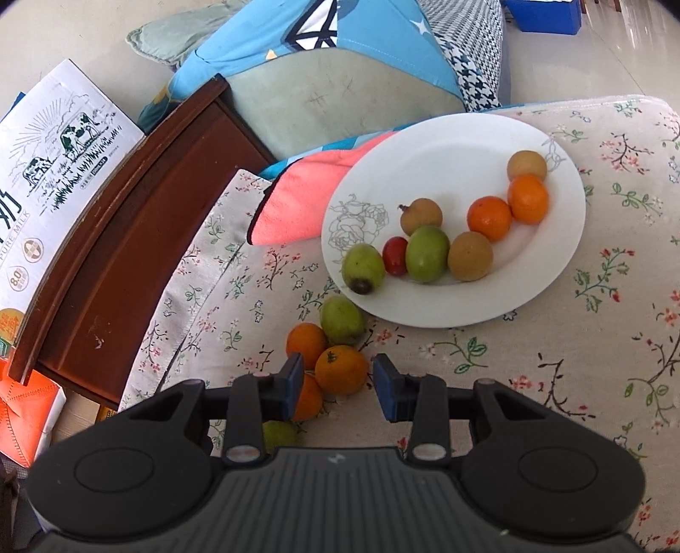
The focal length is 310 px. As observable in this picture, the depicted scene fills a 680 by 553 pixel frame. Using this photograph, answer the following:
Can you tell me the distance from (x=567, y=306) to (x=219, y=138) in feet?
1.534

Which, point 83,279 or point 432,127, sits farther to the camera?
point 83,279

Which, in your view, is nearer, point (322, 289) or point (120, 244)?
point (322, 289)

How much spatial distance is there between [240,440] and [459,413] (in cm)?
6.4

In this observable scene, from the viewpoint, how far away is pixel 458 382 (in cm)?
15.5

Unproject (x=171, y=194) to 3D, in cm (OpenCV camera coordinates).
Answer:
(-21.6, -12.0, 36.5)

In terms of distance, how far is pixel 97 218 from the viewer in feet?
0.914

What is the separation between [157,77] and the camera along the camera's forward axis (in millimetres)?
607

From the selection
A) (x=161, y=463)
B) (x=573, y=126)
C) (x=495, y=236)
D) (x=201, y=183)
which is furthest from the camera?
(x=201, y=183)

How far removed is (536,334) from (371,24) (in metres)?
0.329

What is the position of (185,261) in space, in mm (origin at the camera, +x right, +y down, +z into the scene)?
(-187, -31, 365)

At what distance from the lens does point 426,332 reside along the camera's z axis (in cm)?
18.3

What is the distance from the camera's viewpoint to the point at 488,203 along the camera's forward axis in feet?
0.567

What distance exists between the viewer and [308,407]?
0.595ft

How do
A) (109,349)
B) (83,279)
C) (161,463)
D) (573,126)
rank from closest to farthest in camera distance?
(161,463) → (573,126) → (83,279) → (109,349)

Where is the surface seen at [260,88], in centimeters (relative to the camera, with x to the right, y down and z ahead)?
(-10.7, -28.3, 38.2)

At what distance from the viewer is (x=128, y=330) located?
33.0 centimetres

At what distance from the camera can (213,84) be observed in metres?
0.374

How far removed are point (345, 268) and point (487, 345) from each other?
98mm

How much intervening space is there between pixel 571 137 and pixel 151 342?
0.482 m

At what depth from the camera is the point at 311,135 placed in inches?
17.15

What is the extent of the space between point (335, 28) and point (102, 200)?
0.326m

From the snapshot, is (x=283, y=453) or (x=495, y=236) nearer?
(x=283, y=453)
